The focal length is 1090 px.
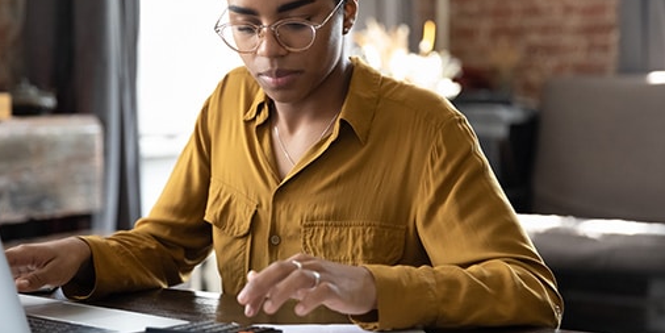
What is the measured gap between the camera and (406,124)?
5.37 ft

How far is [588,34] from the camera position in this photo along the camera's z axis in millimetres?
5317

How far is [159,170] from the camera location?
13.9ft

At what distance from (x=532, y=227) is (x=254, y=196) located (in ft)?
7.25

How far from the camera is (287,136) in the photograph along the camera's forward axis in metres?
1.73

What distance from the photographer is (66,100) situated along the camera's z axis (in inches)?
143

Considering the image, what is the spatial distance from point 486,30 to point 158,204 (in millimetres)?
4011

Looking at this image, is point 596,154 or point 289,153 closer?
point 289,153

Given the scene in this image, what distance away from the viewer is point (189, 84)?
428cm

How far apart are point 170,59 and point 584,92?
1.71 m

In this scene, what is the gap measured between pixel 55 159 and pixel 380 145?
5.73 feet

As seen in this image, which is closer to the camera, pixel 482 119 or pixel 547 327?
pixel 547 327

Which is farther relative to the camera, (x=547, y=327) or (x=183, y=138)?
(x=183, y=138)

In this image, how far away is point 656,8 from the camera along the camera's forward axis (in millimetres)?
4756

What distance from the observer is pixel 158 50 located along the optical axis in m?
4.15

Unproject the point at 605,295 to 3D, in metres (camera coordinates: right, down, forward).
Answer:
(0.93, 0.44, 3.75)

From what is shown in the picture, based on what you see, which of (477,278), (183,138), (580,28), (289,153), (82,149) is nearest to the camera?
(477,278)

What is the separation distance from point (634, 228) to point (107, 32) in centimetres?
189

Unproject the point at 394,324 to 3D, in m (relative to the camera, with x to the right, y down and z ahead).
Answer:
(0.07, 0.19, 1.31)

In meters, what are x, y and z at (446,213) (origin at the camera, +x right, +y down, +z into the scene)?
(0.16, 0.07, 1.52)

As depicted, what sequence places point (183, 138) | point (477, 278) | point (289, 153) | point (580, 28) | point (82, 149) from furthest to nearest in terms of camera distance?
point (580, 28) > point (183, 138) > point (82, 149) > point (289, 153) > point (477, 278)

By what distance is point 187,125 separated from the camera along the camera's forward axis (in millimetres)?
4319

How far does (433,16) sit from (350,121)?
4272mm
